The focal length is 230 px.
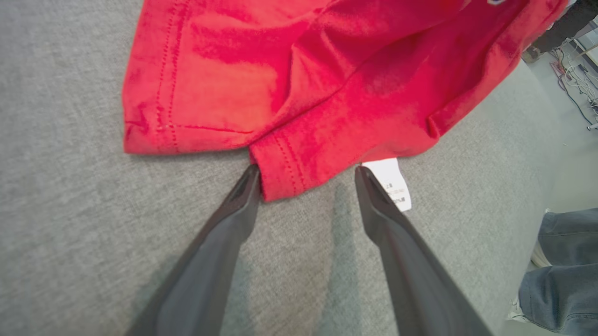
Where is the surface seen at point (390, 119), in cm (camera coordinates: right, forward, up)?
(5.8, 14.1, 2.6)

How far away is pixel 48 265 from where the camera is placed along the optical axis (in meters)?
0.068

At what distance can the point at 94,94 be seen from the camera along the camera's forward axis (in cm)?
9.2

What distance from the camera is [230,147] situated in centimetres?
9.9

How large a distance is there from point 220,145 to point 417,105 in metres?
0.128

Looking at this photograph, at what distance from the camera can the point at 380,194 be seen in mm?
86

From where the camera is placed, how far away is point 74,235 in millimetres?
73

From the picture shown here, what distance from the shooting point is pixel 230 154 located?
0.106 metres

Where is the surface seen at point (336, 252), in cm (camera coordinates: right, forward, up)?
(1.8, 10.8, -4.3)

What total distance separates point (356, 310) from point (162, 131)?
11.3 centimetres

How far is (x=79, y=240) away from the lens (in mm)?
73

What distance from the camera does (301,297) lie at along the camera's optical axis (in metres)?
0.094

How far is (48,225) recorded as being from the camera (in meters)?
0.071

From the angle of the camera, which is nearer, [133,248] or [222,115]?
[133,248]

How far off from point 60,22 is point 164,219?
106 mm

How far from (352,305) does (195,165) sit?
93 mm

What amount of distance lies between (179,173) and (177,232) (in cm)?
2.3

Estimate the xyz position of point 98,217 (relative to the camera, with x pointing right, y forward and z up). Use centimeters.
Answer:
(-6.9, 7.7, -2.0)

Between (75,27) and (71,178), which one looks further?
(75,27)

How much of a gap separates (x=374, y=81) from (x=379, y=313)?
0.129 metres
